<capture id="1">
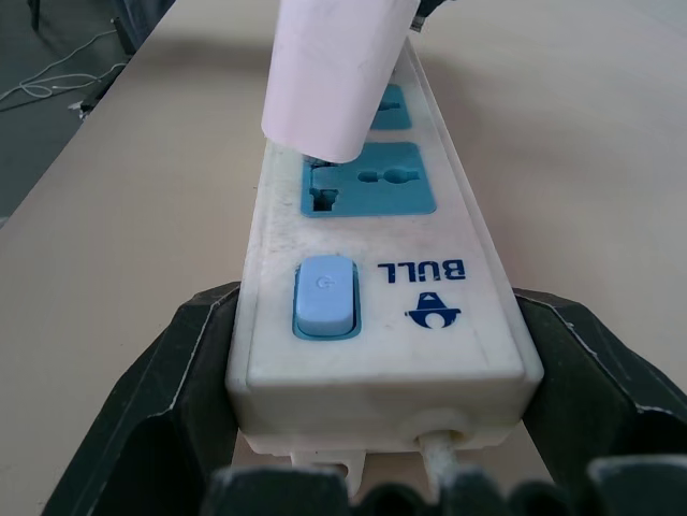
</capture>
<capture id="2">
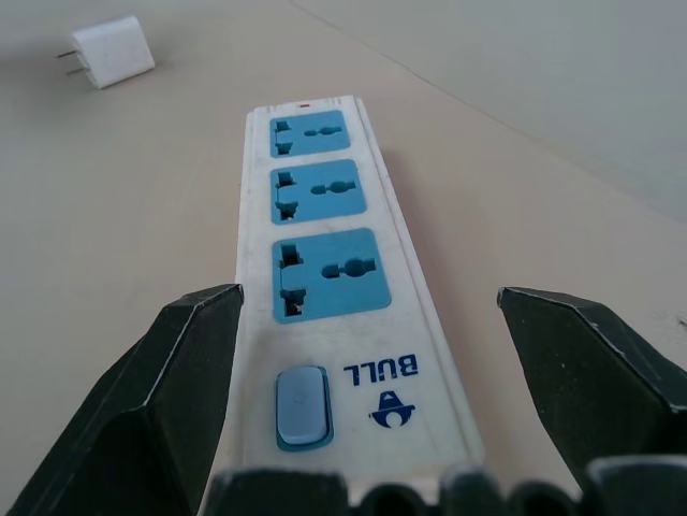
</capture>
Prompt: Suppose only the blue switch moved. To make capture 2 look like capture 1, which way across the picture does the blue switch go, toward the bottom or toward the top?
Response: Toward the top.

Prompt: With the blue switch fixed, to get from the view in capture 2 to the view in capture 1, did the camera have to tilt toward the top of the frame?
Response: No.

